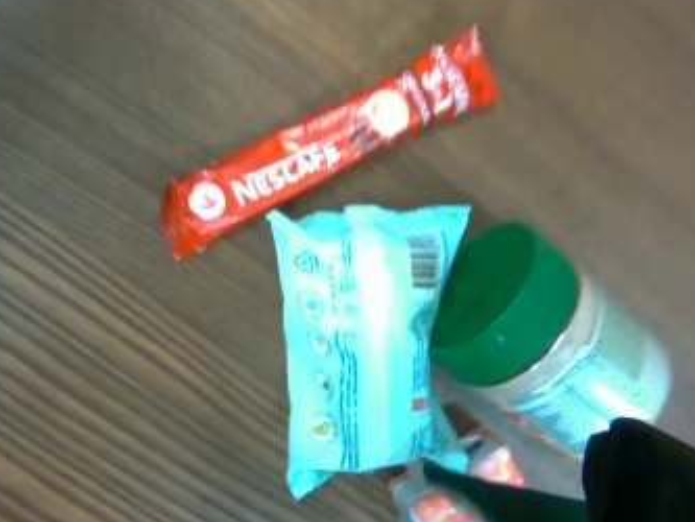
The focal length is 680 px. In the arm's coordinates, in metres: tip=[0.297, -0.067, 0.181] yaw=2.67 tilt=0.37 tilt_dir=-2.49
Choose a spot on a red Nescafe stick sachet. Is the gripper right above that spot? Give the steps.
Red Nescafe stick sachet: pixel (224, 195)
Going straight down, the gripper lands at: (196, 242)
Gap right in the picture ≈ 0.011 m
Gap up in the picture ≈ 0.020 m
Picture right, in the arm's axes = (cos(yaw), sin(yaw)) = (cos(2.67), sin(2.67)) = (-0.891, 0.454)
Picture up, in the arm's axes = (-sin(yaw), cos(yaw)) = (-0.454, -0.891)
Move = gap right * picture right + gap up * picture up = 0.011 * (-0.891, 0.454) + 0.020 * (-0.454, -0.891) = (-0.019, -0.013) m
New position = tip + move = (0.297, -0.067) + (-0.019, -0.013) = (0.278, -0.080) m
Distance to move = sqrt((-0.019)^2 + (-0.013)^2) = 0.023 m
Lined up (within 0.02 m)? 0.023 >= 0.02, so no
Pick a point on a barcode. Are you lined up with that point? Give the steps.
Barcode: pixel (424, 247)
Going straight down, the gripper lands at: (196, 242)
Gap right in the picture ≈ 0.089 m
Gap up in the picture ≈ 0.000 m
Picture right, in the arm's axes = (cos(yaw), sin(yaw)) = (cos(2.67), sin(2.67)) = (-0.891, 0.454)
Picture up, in the arm's axes = (-sin(yaw), cos(yaw)) = (-0.454, -0.891)
Move = gap right * picture right + gap up * picture up = 0.089 * (-0.891, 0.454) + 0.000 * (-0.454, -0.891) = (-0.079, 0.040) m
New position = tip + move = (0.297, -0.067) + (-0.079, 0.040) = (0.218, -0.027) m
Distance to move = sqrt((-0.079)^2 + 0.040^2) = 0.089 m
Lined up (within 0.02 m)? 0.089 >= 0.02, so no
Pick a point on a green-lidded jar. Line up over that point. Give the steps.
Green-lidded jar: pixel (535, 339)
Going straight down, the gripper lands at: (196, 242)
Gap right in the picture ≈ 0.119 m
Gap up in the picture ≈ -0.029 m
Picture right, in the arm's axes = (cos(yaw), sin(yaw)) = (cos(2.67), sin(2.67)) = (-0.891, 0.454)
Picture up, in the arm's axes = (-sin(yaw), cos(yaw)) = (-0.454, -0.891)
Move = gap right * picture right + gap up * picture up = 0.119 * (-0.891, 0.454) + (-0.029) * (-0.454, -0.891) = (-0.093, 0.080) m
New position = tip + move = (0.297, -0.067) + (-0.093, 0.080) = (0.204, 0.013) m
Distance to move = sqrt((-0.093)^2 + 0.080^2) = 0.123 m
Already lined up (within 0.02 m)? 0.123 >= 0.02, so no
